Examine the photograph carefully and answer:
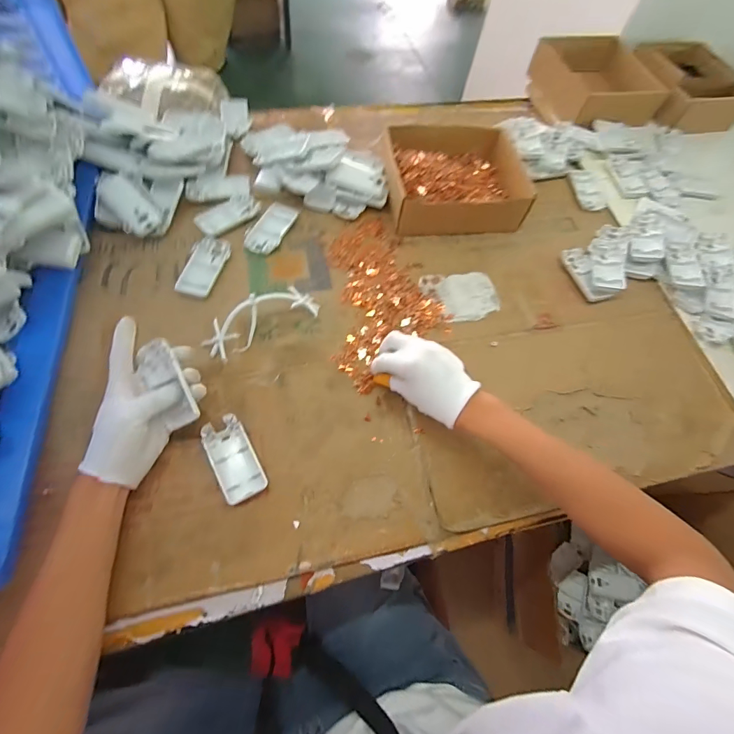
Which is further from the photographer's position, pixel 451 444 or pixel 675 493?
pixel 675 493

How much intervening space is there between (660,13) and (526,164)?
0.65 m

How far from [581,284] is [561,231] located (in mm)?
109

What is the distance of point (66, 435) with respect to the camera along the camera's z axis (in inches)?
17.31

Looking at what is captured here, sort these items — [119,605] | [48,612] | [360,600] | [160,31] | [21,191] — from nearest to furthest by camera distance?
1. [48,612]
2. [119,605]
3. [21,191]
4. [360,600]
5. [160,31]

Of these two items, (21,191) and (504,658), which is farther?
(504,658)

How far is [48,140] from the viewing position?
1.575ft

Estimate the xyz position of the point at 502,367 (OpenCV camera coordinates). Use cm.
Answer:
(18.5, 0.0, 53.4)

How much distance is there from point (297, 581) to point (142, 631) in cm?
14.9

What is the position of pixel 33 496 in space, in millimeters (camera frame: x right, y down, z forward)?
(-338, 132, 399)

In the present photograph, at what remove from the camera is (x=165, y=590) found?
385 millimetres

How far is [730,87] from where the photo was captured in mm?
789

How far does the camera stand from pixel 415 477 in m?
0.45

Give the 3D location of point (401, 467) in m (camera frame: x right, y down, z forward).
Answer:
(0.040, 0.117, 0.458)

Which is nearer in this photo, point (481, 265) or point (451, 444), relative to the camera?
point (451, 444)

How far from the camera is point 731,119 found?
2.507ft

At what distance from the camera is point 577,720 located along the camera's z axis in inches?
10.01

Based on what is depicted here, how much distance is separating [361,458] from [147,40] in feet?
6.72

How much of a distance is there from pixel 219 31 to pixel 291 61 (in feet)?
1.25

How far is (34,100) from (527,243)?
0.68 meters

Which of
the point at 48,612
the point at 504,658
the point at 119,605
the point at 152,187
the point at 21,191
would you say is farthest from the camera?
the point at 504,658

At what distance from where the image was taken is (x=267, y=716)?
44.7cm

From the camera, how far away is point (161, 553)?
39.6cm
